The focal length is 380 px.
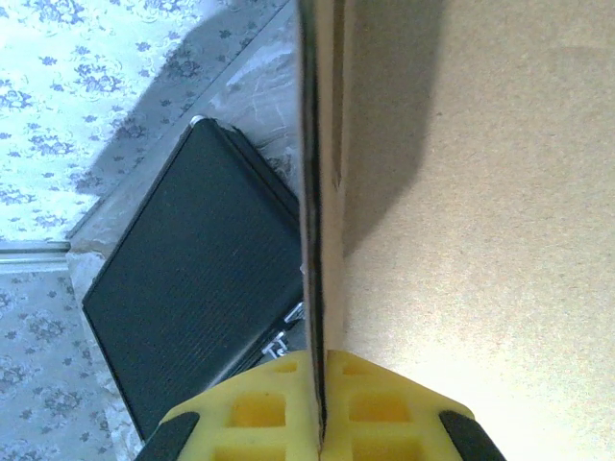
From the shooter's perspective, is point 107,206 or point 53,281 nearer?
point 107,206

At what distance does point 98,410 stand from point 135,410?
235 mm

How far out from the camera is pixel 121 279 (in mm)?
418

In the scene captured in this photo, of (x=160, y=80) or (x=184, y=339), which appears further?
(x=160, y=80)

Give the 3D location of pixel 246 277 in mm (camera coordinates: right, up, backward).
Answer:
(-56, -39, -321)

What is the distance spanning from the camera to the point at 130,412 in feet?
1.335

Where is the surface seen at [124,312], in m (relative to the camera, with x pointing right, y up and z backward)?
(-0.207, -0.090, -0.414)

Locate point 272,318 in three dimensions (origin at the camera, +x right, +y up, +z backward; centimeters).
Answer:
(-3.3, -7.2, -31.1)

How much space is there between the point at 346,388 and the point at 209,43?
0.433 metres

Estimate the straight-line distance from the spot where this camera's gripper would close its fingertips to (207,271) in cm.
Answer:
27.1

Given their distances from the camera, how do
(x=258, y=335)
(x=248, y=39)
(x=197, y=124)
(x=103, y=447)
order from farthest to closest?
(x=103, y=447) > (x=248, y=39) > (x=197, y=124) > (x=258, y=335)

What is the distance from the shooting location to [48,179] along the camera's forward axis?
0.495 meters

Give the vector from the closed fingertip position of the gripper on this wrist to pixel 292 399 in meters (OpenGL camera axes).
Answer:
(-0.005, 0.005, 0.025)

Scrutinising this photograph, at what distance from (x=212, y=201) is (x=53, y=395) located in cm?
44.0

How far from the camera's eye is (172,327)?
0.371m

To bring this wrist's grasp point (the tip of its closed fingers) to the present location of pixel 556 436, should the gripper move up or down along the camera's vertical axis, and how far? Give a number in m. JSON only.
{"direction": "down", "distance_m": 0.095}

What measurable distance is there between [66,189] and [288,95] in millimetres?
364

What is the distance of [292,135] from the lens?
0.379m

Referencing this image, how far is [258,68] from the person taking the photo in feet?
1.330

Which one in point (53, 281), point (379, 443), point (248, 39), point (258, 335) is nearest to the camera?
point (379, 443)

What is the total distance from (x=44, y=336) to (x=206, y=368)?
38.9 centimetres

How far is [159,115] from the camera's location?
47.8 centimetres

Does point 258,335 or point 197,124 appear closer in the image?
point 258,335

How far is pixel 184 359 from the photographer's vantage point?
363mm

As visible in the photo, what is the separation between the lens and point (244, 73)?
416 millimetres

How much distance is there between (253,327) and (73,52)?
313 millimetres

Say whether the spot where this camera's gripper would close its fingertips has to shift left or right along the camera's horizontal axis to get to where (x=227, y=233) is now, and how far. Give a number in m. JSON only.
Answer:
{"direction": "left", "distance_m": 0.076}
